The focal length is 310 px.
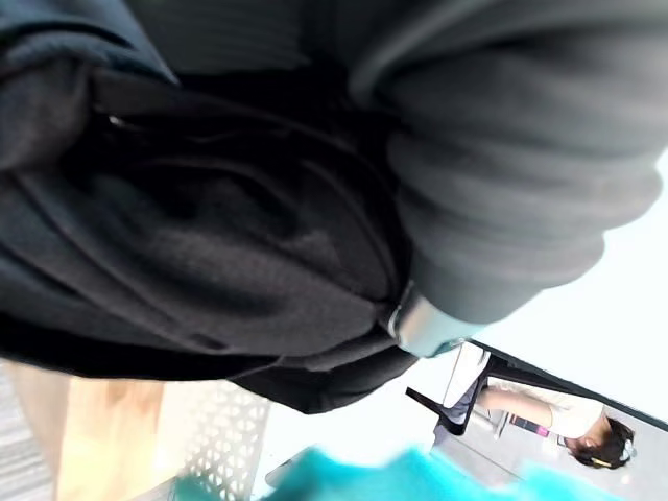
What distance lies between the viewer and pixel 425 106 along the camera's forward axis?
0.201 ft

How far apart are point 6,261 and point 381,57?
9.4 centimetres

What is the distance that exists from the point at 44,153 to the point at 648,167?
127 millimetres

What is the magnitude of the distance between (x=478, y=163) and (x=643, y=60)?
2.6 centimetres

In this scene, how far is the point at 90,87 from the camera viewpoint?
0.234 feet

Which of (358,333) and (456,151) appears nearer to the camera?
(456,151)

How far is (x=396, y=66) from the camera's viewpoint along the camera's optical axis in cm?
6.1

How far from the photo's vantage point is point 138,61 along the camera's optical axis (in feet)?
0.25

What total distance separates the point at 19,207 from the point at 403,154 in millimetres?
84

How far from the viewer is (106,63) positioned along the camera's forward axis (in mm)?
71

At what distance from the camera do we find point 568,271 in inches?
3.00

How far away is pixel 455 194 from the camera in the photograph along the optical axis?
6.7 centimetres

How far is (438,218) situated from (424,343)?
0.131 ft

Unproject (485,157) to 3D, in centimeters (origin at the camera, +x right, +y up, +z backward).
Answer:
(2.8, 2.0, -6.1)

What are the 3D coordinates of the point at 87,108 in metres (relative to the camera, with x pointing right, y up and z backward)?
(-0.060, 0.036, -0.074)

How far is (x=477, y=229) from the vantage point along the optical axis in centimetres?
7.1

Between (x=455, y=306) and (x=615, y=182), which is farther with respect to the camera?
(x=455, y=306)

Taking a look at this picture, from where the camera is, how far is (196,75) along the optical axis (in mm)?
81

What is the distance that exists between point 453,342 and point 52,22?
13.1 centimetres

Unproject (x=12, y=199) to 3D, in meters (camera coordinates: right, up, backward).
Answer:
(-0.072, 0.013, -0.068)
